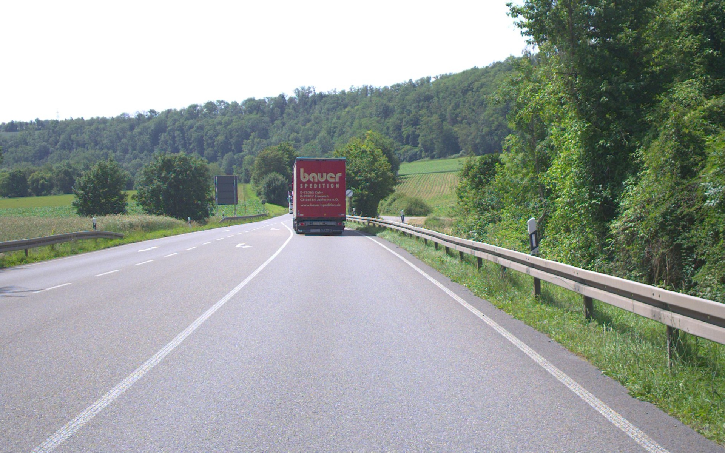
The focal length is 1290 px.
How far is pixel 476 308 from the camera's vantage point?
19.3m

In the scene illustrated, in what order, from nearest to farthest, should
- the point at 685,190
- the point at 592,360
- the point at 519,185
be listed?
the point at 592,360 < the point at 685,190 < the point at 519,185

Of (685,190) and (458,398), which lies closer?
(458,398)

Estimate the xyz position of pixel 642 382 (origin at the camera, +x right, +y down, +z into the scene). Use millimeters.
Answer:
(2347, 1329, 10744)

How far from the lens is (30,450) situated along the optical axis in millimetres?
8032

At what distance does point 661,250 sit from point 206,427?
1907cm

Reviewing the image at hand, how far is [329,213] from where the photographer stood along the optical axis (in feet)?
213

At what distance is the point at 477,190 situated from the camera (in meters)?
62.1

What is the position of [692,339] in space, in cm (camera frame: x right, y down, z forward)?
(297, 104, 1154)

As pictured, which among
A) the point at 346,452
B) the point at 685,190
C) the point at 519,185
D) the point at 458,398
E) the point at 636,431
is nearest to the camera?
the point at 346,452

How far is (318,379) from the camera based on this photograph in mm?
11382

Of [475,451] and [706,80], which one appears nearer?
[475,451]

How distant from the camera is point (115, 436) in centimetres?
855

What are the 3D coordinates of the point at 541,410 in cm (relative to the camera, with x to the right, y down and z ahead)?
(137, 142, 980)

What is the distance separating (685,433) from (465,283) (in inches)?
664

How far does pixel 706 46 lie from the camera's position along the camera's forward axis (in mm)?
28794

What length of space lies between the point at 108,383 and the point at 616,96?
21288 millimetres

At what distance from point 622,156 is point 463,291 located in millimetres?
8505

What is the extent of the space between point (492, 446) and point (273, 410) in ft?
6.58

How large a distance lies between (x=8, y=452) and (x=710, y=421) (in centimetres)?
476

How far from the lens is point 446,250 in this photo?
127ft

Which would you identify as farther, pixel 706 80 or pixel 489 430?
pixel 706 80

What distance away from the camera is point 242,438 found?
8.50m
